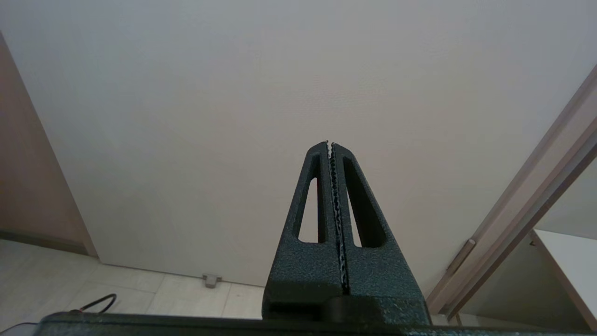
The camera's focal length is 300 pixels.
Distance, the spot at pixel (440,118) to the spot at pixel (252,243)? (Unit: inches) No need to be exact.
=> That's roughly 20 inches.
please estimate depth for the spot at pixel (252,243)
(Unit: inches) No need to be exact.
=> That's 29 inches.
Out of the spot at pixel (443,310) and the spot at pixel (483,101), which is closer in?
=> the spot at pixel (483,101)
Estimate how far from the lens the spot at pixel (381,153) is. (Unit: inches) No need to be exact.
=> Maybe 21 inches.
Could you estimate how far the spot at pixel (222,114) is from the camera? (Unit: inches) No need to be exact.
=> 21 inches, roughly.
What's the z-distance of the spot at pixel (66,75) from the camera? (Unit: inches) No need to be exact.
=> It's about 21 inches away.
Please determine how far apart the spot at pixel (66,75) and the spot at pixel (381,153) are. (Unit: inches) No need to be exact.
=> approx 23 inches
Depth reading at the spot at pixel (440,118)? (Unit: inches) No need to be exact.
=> 19 inches.
